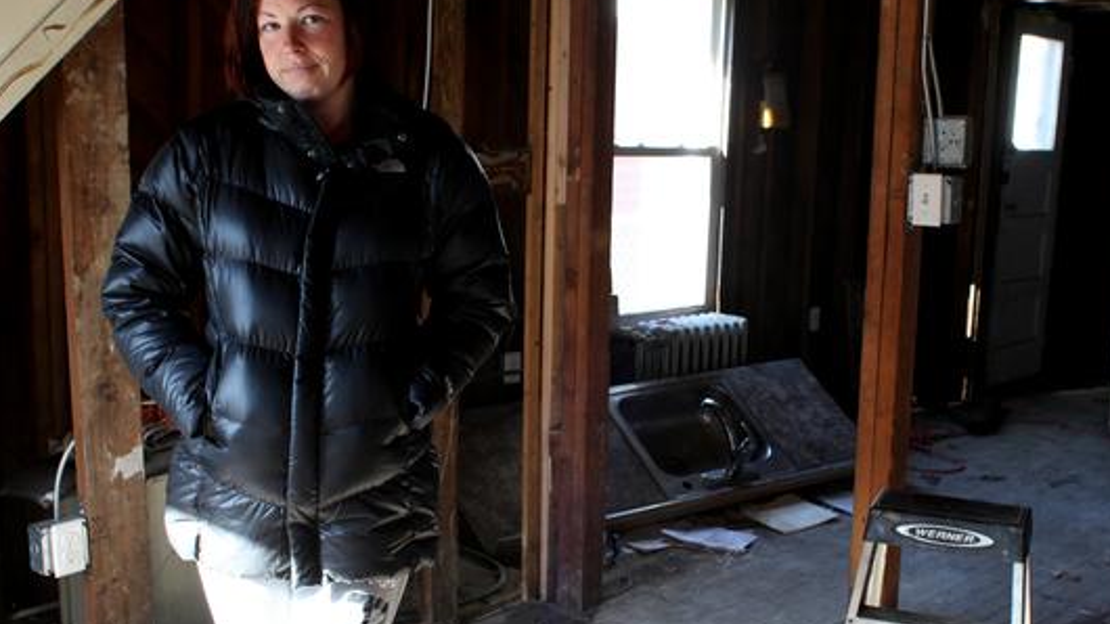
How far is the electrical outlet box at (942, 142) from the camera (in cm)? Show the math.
Endpoints: (945, 115), (945, 168)
True size ~ 12.3 cm
Apparent size = 168 - 115 = 53 px
Focal length ~ 1230 px
Depth = focal length * true size / apparent size = 1230 * 12.3 / 53 = 285.5 cm
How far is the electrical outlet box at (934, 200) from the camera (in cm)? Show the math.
Endpoints: (934, 171), (934, 229)
True size ~ 12.9 cm
Apparent size = 229 - 171 = 58 px
Depth = focal length * true size / apparent size = 1230 * 12.9 / 58 = 273.6 cm
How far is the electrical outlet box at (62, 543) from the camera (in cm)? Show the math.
Endpoints: (59, 518), (59, 580)
True size ~ 13.9 cm
Apparent size = 580 - 518 = 62 px
Depth = focal length * true size / apparent size = 1230 * 13.9 / 62 = 275.8 cm
